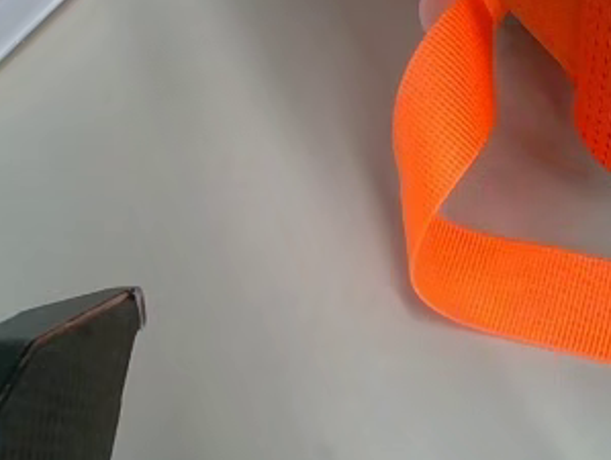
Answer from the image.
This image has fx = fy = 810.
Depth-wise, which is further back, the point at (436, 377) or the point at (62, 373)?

point at (436, 377)

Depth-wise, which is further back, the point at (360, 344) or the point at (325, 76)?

point at (325, 76)

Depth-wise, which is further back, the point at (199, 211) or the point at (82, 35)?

point at (82, 35)

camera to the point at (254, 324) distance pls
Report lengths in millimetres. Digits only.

203

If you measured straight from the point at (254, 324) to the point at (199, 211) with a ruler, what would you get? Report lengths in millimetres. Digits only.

38

